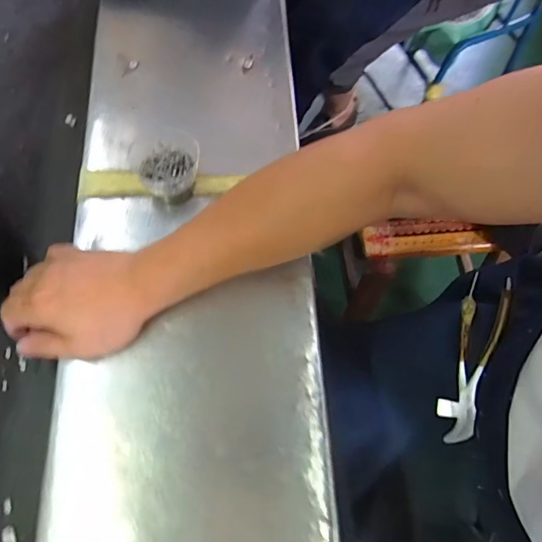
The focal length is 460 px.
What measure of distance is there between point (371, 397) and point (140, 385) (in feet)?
0.974

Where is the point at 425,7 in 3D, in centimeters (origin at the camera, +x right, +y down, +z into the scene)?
(28.7, -48.8, 85.1)

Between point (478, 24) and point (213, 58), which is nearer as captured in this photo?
point (213, 58)

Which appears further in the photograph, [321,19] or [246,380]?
[321,19]

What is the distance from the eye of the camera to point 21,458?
15.65 inches

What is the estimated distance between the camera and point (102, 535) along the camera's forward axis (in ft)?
1.129

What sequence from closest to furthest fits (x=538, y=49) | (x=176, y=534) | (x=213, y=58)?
(x=176, y=534) → (x=213, y=58) → (x=538, y=49)

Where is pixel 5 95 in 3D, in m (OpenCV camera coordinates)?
(-0.300, -0.198, 0.520)

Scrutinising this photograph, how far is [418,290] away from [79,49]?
0.943 m

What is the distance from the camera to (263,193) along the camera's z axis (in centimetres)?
33.9

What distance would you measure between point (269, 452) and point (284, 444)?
14 mm

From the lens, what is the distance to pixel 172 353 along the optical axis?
0.393 meters

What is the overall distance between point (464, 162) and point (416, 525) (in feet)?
1.441

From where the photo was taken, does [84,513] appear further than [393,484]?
No

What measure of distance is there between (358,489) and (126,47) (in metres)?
0.595

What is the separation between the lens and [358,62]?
94.4 centimetres

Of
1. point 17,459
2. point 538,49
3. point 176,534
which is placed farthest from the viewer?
point 538,49

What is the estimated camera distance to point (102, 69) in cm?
52.0

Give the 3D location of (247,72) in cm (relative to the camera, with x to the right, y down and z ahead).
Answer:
(-2.7, -23.1, 53.3)

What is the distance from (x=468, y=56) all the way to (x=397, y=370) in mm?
1282

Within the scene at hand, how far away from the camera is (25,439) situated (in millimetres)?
403

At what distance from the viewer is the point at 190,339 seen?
399mm

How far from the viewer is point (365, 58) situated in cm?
94.2
